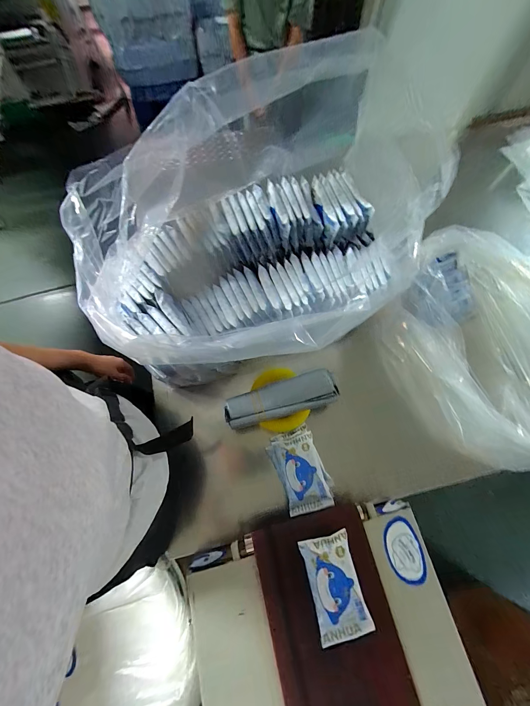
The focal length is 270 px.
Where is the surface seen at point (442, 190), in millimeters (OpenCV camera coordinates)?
(276, -253, 425)

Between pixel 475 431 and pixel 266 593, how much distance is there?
0.531 meters

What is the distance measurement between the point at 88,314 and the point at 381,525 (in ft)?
1.924

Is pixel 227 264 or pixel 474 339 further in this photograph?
pixel 474 339

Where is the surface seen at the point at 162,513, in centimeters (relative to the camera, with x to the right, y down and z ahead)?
(-20.3, 31.7, 53.8)

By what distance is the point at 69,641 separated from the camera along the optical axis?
0.164m

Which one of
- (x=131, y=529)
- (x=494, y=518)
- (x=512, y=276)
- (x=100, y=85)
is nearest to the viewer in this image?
(x=131, y=529)

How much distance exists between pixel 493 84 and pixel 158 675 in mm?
1872

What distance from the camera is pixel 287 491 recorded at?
0.536 m

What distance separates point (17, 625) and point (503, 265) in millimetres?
1004

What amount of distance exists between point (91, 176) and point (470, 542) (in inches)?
89.81

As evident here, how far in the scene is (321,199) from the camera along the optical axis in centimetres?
57.7

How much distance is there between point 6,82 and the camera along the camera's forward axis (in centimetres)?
106.2

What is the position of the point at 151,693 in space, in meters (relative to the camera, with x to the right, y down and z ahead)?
(-0.242, 0.726, 0.582)

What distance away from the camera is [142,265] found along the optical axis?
0.507 m

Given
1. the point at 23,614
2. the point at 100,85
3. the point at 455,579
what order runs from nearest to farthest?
the point at 23,614 < the point at 455,579 < the point at 100,85

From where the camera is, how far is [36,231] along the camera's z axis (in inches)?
61.05

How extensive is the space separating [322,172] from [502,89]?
2.913ft

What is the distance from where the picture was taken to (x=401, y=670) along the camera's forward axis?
1.414ft

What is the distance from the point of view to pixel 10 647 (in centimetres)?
13.9

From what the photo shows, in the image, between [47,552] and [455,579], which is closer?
[47,552]

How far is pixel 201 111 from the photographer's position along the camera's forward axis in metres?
0.365

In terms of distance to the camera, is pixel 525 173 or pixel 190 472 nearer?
pixel 190 472
